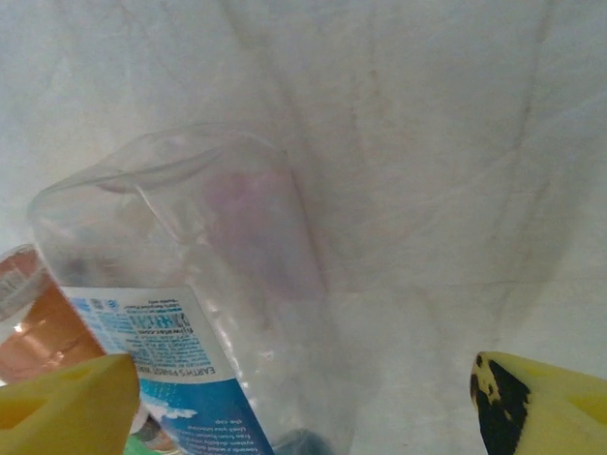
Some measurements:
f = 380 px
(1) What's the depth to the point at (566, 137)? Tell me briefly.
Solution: The point at (566, 137) sits about 7.5 cm away.
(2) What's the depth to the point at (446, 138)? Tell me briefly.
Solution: 8.6 cm, roughly.
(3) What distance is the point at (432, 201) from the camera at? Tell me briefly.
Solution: The depth is 9.6 cm.
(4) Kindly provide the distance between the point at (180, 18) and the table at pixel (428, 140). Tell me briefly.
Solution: That's roughly 7.1 cm.
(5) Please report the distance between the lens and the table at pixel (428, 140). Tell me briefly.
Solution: That's 8.8 cm.
